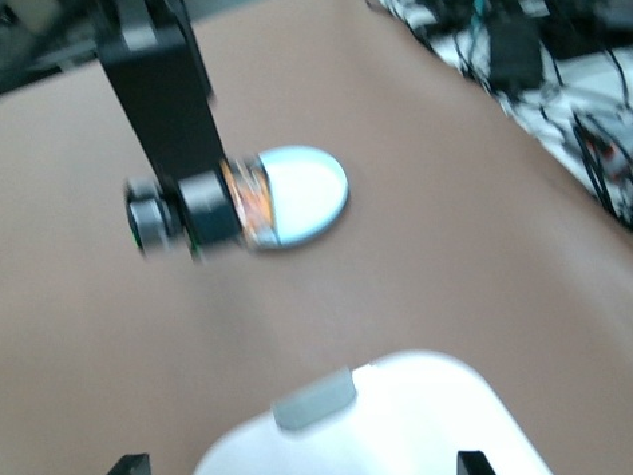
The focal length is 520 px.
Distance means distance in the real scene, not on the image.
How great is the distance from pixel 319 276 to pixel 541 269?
0.268m

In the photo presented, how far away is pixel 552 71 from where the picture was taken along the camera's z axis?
0.851 meters

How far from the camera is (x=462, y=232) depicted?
0.658 m

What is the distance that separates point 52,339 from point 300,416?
1.472 ft

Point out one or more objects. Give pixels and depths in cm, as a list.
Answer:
- switch (304,196): 75.3 cm

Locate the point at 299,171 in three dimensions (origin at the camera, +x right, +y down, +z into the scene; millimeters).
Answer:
(-26, -97, 788)

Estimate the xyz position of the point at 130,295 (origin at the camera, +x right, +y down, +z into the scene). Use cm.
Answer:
(-25.0, 7.8, 70.1)

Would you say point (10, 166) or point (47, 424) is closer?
point (47, 424)

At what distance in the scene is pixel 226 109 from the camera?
37.71 inches

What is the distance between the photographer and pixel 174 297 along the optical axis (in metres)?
0.682

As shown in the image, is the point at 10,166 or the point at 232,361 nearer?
the point at 232,361

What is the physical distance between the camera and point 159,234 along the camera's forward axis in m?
0.339

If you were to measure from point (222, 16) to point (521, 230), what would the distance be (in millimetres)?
889

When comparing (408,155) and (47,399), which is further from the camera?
(408,155)

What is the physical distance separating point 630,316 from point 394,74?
0.576 metres

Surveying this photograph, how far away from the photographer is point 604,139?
65.0 cm

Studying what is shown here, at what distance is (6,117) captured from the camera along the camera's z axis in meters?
1.099

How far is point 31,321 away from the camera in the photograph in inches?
27.71
